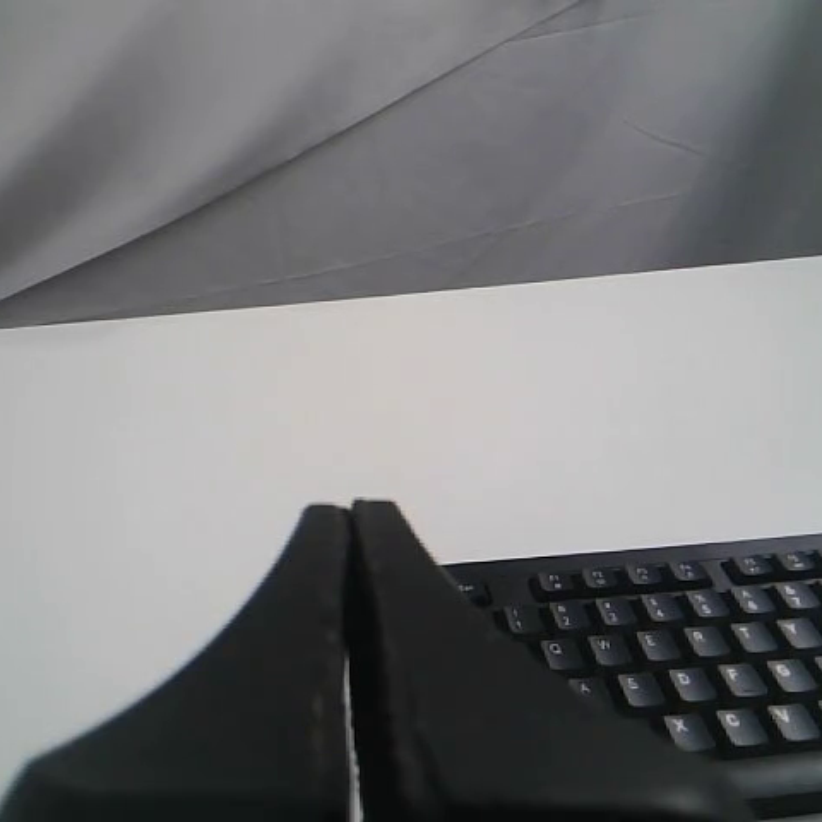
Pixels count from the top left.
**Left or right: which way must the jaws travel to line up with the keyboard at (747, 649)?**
I'm going with right.

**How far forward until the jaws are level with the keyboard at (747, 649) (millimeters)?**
Around 166 millimeters forward.

